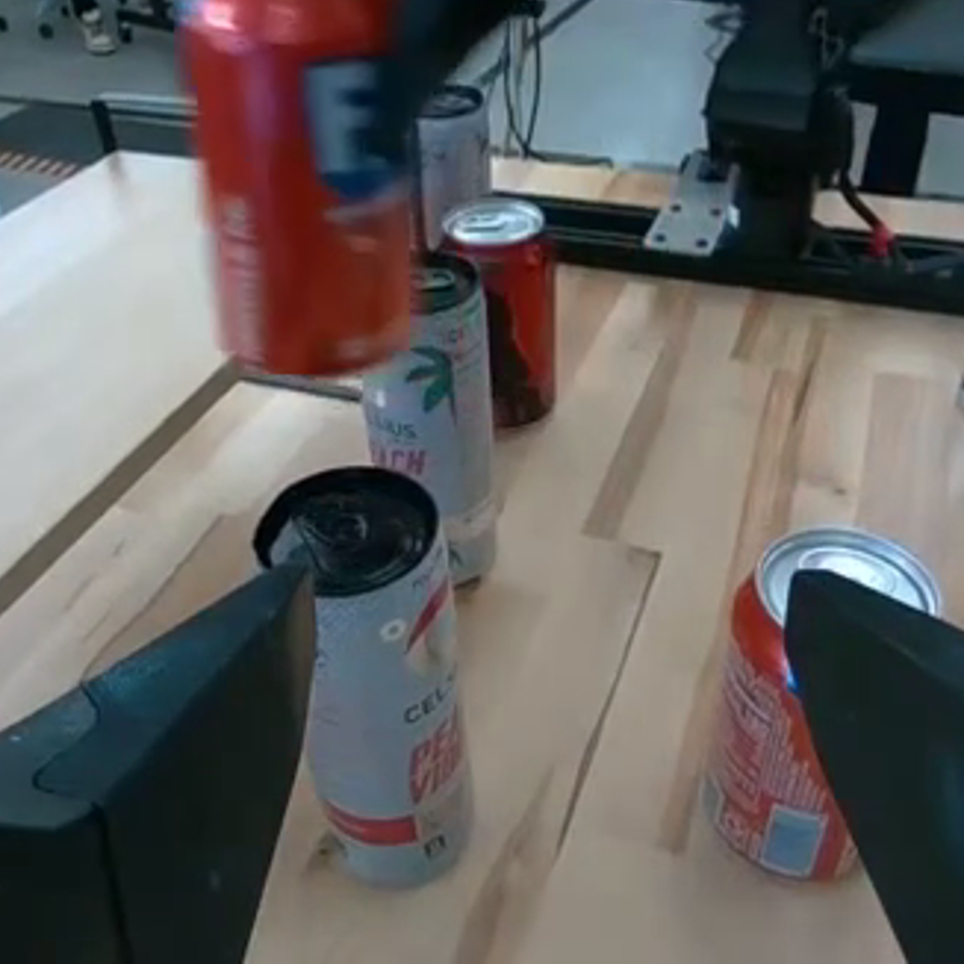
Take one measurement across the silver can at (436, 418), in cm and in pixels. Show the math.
True span ≈ 5.4 cm
Endpoints: (367, 422), (491, 416)
Span in the image = √((491 − 367)² + (422 − 416)²) = 124 px
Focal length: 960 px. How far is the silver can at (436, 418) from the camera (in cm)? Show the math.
Distance from the camera = focal length × true span / span in the image = 960 × 5.4 / 124 = 41.8 cm
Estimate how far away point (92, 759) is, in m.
0.063
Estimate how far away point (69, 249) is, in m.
0.461
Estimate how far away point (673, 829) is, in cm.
36.2
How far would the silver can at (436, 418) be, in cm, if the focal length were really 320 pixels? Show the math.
Distance from the camera = focal length × true span / span in the image = 320 × 5.4 / 124 = 13.9 cm
